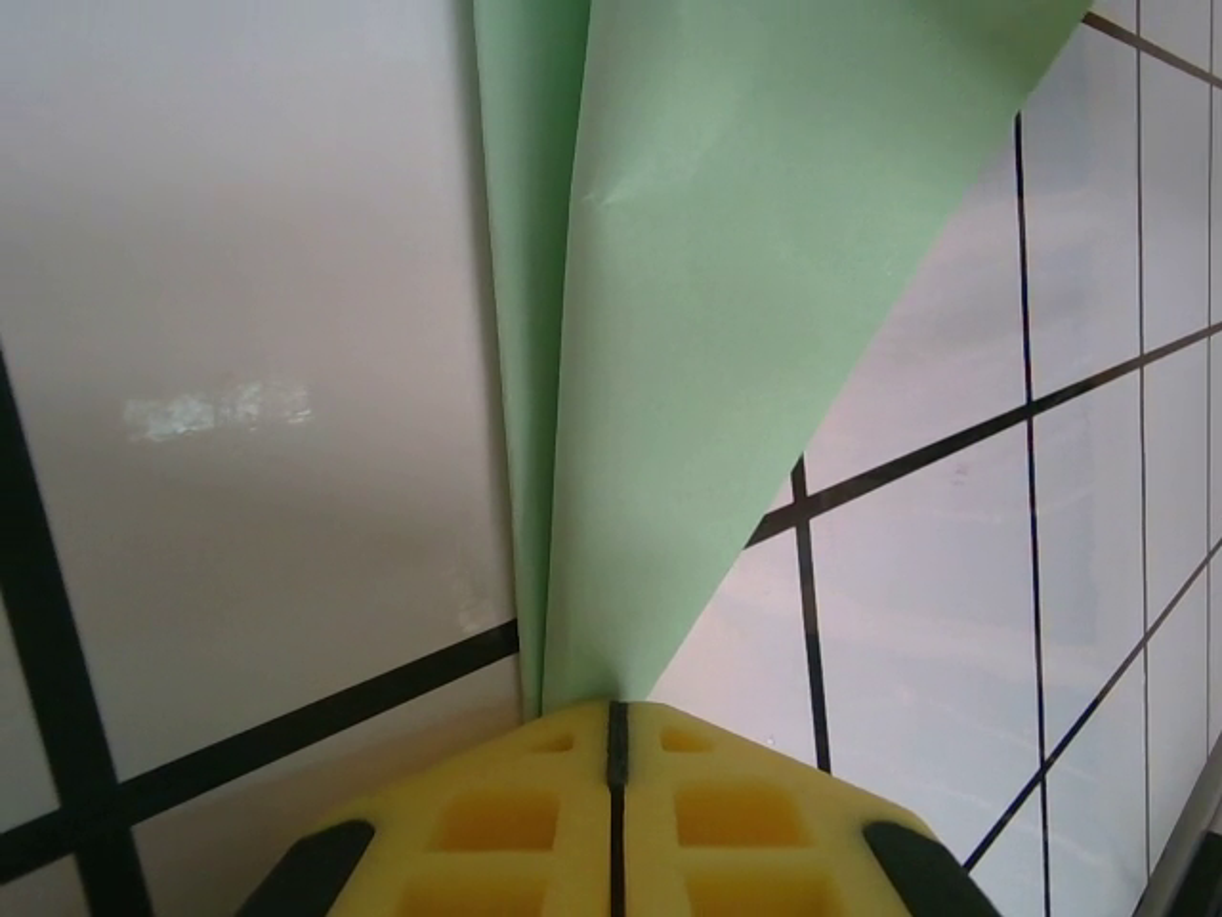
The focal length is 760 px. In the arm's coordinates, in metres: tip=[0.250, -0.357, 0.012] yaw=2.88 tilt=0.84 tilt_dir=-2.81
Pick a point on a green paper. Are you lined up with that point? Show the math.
Green paper: pixel (778, 151)
Going straight down, the gripper lands at: (594, 727)
Gap right in the picture ~ 0.011 m
Gap up in the picture ~ 0.071 m
Picture right, in the arm's axes = (cos(yaw), sin(yaw)) = (cos(2.88), sin(2.88)) = (-0.966, 0.259)
Picture up, in the arm's axes = (-sin(yaw), cos(yaw)) = (-0.259, -0.966)
Move = gap right * picture right + gap up * picture up = 0.011 * (-0.966, 0.259) + 0.071 * (-0.259, -0.966) = (-0.029, -0.066) m
Goal = tip + move = (0.250, -0.357) + (-0.029, -0.066) = (0.221, -0.423) m
Length of the move = sqrt((-0.029)**2 + (-0.066)**2) = 0.072 m
Lined up (within 0.02 m)? 0.072 >= 0.02, so no
